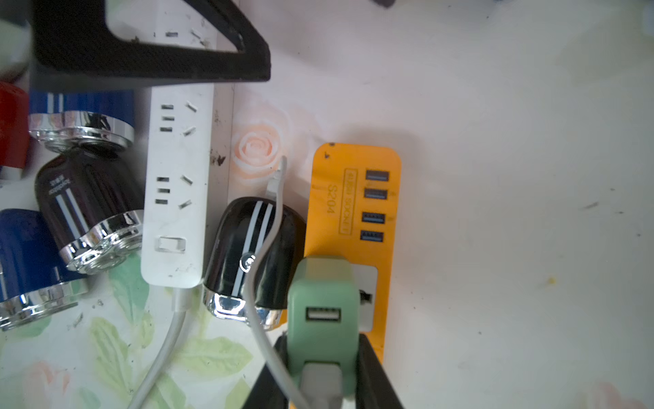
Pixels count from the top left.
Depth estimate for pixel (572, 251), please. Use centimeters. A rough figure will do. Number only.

15

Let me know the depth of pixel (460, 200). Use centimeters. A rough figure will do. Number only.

15

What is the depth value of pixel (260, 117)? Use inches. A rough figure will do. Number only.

6

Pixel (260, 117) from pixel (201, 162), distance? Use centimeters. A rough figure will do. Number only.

5

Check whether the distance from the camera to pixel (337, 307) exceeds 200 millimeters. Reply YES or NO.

NO

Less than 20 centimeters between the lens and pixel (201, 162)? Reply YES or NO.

YES

